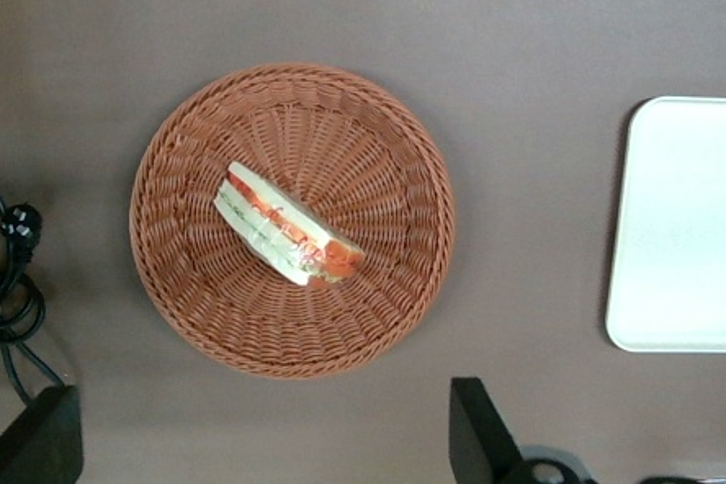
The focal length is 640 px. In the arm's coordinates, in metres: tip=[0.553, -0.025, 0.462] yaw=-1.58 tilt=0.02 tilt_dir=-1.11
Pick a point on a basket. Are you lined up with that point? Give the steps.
Basket: at (316, 129)
Spot straight below the gripper: (323, 162)
Gap right in the image: about -0.005 m
Gap up in the image: about 0.031 m
Image right, in the arm's axes = (cos(yaw), sin(yaw)) = (cos(-1.58), sin(-1.58)) = (-0.009, -1.000)
Image up, in the arm's axes = (-sin(yaw), cos(yaw)) = (1.000, -0.009)
Move = gap right * image right + gap up * image up = -0.005 * (-0.009, -1.000) + 0.031 * (1.000, -0.009) = (0.031, 0.005) m
Target = tip + move = (0.553, -0.025) + (0.031, 0.005) = (0.584, -0.020) m
Distance to move = sqrt(0.031^2 + 0.005^2) = 0.031 m
Lined up (within 0.02 m)? 0.031 >= 0.02, so no
